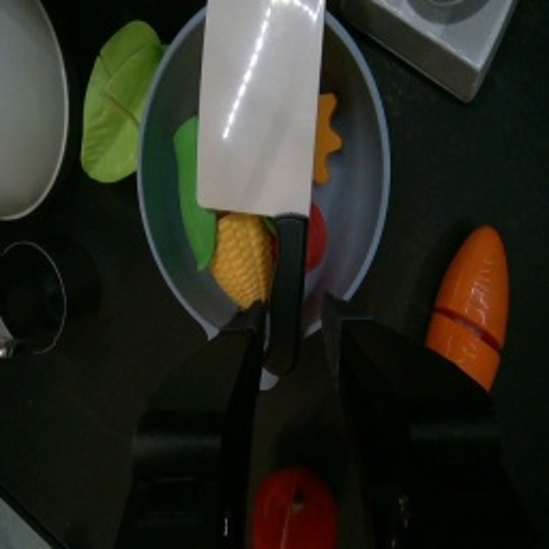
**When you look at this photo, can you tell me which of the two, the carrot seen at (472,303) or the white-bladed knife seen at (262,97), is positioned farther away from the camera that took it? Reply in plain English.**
The carrot is deeper.

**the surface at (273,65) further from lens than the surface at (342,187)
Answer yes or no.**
no

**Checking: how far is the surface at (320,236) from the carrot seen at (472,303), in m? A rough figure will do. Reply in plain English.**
Approximately 0.08 m.

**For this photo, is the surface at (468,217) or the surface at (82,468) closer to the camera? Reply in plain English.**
The surface at (468,217), by the look of it.

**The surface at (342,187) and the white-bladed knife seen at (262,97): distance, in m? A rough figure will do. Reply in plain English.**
That's roughly 0.06 m.

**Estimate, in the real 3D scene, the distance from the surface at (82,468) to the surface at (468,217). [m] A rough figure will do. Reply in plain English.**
Approximately 0.32 m.

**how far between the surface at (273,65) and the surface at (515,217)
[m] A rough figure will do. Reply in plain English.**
Close to 0.14 m.

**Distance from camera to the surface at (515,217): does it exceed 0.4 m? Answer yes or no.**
no

